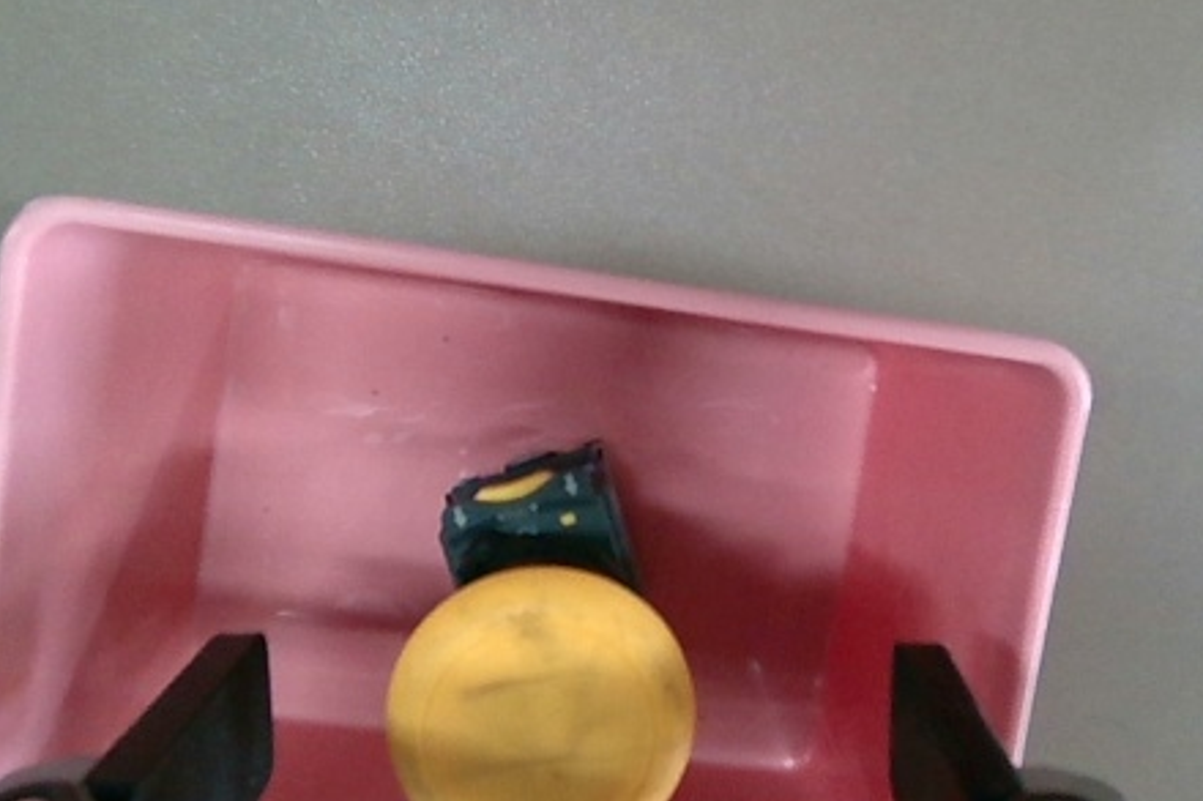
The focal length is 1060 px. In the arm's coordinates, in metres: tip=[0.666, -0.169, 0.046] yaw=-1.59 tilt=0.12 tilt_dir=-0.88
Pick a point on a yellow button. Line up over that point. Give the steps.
Yellow button: pixel (542, 714)
Going straight down, the gripper lands at: (590, 668)
Gap right in the image ≈ -0.007 m
Gap up in the image ≈ 0.007 m (measured in the arm's xy plane; from this camera angle, the point appears below the landing spot)
Image right, in the arm's axes = (cos(yaw), sin(yaw)) = (cos(-1.59), sin(-1.59)) = (-0.019, -1.000)
Image up, in the arm's axes = (-sin(yaw), cos(yaw)) = (1.000, -0.019)
Move = gap right × image right + gap up × image up = -0.007 × (-0.019, -1.000) + 0.007 × (1.000, -0.019) = (0.007, 0.007) m
New position = tip + move = (0.666, -0.169) + (0.007, 0.007) = (0.673, -0.162) m
Distance to move = √(0.007² + 0.007²) = 0.010 m
Lined up before the move (within 0.02 m)? 0.010 < 0.02, so yes
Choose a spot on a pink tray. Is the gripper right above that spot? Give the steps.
Pink tray: pixel (107, 444)
Going straight down, the gripper lands at: (590, 668)
Gap right in the image ≈ -0.072 m
Gap up in the image ≈ 0.037 m
Image right, in the arm's axes = (cos(yaw), sin(yaw)) = (cos(-1.59), sin(-1.59)) = (-0.019, -1.000)
Image up, in the arm's axes = (-sin(yaw), cos(yaw)) = (1.000, -0.019)
Move = gap right × image right + gap up × image up = -0.072 × (-0.019, -1.000) + 0.037 × (1.000, -0.019) = (0.038, 0.071) m
New position = tip + move = (0.666, -0.169) + (0.038, 0.071) = (0.704, -0.098) m
Distance to move = √(0.038² + 0.071²) = 0.081 m
Lined up (within 0.02 m)? 0.081 ≥ 0.02, so no
